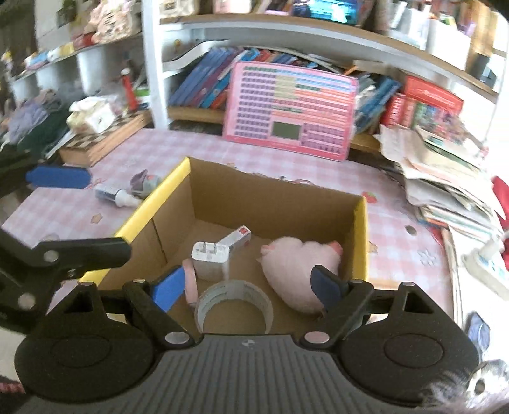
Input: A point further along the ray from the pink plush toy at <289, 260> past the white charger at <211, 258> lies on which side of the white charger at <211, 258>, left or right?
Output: left
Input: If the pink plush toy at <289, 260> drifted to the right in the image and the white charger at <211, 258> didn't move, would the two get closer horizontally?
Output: no
